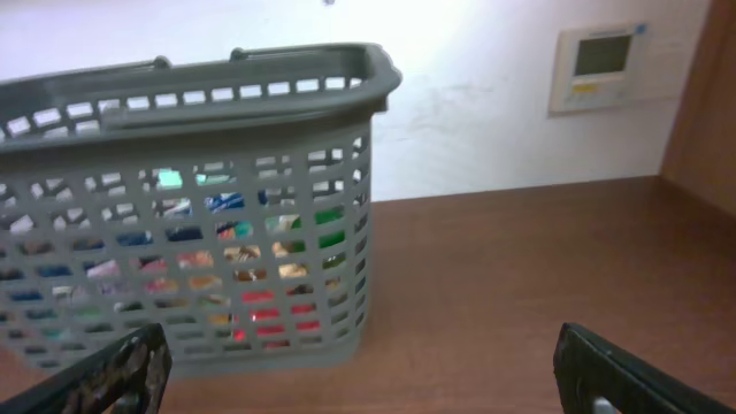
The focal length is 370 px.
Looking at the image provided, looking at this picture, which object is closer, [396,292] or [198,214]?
[198,214]

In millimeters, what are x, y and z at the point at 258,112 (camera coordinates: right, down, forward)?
(-61, -54, 215)

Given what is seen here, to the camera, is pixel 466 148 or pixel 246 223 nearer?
pixel 246 223

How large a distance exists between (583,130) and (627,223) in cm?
17.5

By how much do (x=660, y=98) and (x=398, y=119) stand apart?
1.432 feet

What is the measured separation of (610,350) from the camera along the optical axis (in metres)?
0.072

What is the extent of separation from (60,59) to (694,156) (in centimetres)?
101.1

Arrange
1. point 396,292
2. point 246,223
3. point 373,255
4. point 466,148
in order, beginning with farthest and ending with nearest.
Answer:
point 466,148, point 373,255, point 396,292, point 246,223

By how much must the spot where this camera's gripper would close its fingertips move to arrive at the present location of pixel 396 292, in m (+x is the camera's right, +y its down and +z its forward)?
(0.040, 0.074, 0.375)

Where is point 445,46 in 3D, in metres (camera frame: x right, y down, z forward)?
(0.122, -0.240, 0.560)

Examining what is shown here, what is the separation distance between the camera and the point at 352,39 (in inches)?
21.65

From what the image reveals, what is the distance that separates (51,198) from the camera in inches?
9.75

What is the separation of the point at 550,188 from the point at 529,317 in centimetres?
33.6

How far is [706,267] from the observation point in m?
0.461

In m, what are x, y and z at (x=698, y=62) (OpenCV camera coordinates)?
(0.523, -0.225, 0.580)

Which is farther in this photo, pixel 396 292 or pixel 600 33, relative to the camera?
pixel 600 33

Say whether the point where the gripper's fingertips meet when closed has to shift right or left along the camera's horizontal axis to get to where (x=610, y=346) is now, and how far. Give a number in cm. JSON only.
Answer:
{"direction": "right", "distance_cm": 4.9}

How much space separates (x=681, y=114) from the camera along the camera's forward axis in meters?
0.621

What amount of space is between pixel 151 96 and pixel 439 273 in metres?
0.432

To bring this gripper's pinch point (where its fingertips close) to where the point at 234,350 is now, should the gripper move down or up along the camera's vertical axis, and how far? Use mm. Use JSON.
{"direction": "down", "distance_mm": 104}

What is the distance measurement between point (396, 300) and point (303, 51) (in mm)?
327

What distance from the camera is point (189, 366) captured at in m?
0.370

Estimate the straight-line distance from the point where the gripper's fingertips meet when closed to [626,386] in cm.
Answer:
5.5

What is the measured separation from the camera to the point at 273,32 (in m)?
0.542

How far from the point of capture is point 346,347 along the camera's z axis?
383 millimetres

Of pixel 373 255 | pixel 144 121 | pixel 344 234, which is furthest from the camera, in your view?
pixel 373 255

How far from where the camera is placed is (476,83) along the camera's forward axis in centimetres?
58.7
